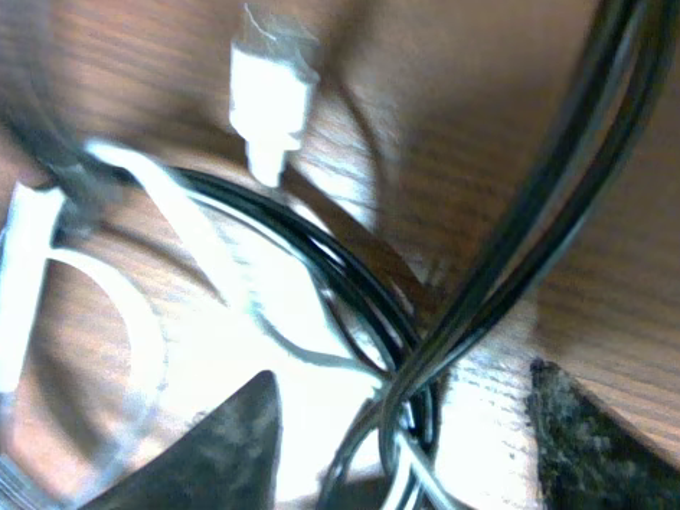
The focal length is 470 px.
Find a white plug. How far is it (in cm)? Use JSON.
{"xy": [273, 72], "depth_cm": 9.8}
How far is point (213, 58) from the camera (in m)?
0.099
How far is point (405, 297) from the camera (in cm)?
10.7
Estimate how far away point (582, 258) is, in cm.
9.9
